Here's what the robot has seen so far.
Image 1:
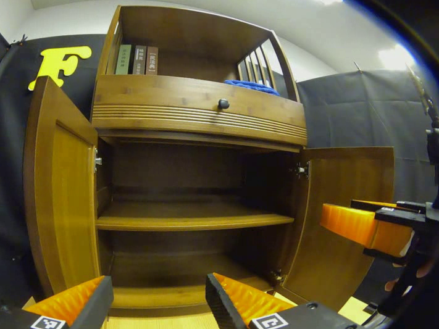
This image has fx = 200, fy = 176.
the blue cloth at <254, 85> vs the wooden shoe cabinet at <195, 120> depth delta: 166 mm.
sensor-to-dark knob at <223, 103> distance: 445 mm.
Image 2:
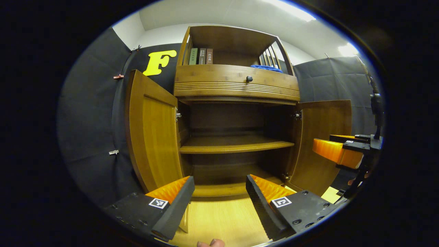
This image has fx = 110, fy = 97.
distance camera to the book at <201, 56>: 576 mm.
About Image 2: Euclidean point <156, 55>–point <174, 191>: 1137 mm.
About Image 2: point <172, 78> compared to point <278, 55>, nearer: Point <172, 78>.
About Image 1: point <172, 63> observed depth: 817 mm.
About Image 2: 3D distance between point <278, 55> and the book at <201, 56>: 1072 mm.
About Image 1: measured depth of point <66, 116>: 150 mm.
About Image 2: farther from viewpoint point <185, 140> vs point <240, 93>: Point <185, 140>.
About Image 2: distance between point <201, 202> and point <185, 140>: 434 mm.
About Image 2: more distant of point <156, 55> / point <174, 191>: Point <156, 55>.
